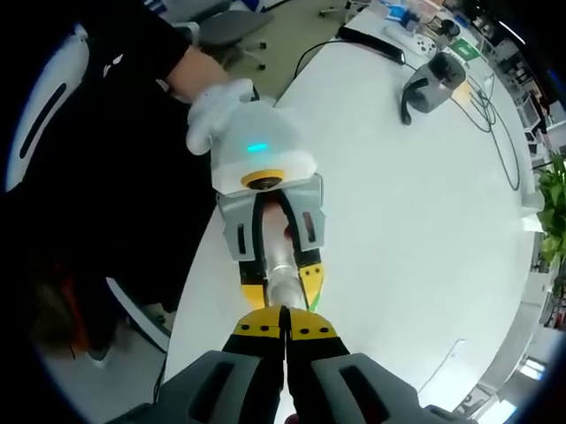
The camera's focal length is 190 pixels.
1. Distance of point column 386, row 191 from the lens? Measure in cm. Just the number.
23.6
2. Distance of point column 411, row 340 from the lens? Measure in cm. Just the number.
22.8
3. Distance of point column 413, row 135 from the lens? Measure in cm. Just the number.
24.4
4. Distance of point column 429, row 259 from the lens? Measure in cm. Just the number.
23.6
